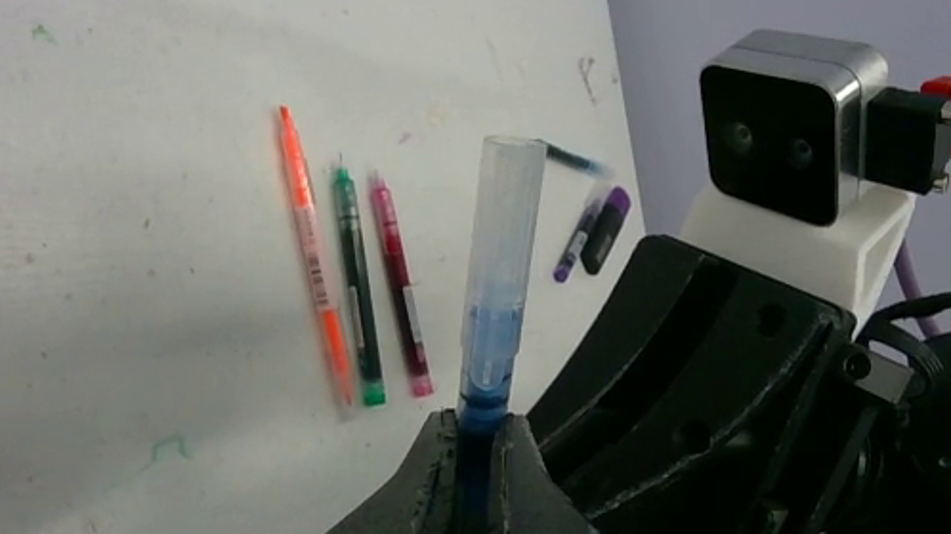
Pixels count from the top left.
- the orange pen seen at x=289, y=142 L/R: left
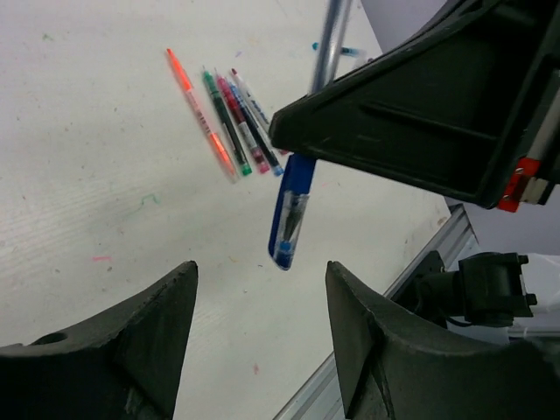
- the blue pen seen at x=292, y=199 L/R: right
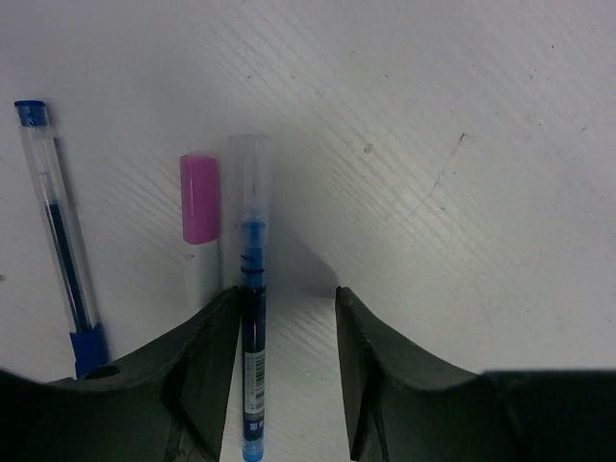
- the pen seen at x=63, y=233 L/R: left
